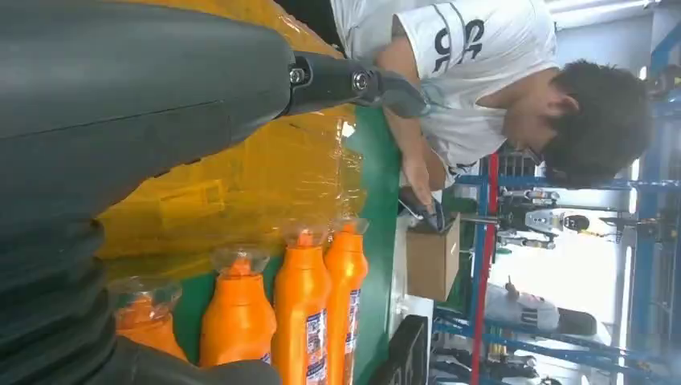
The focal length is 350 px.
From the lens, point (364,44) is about 31.4 inches away.
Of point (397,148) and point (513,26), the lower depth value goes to point (513,26).
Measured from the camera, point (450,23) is 27.0 inches away.
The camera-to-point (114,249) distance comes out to 11.0 inches.
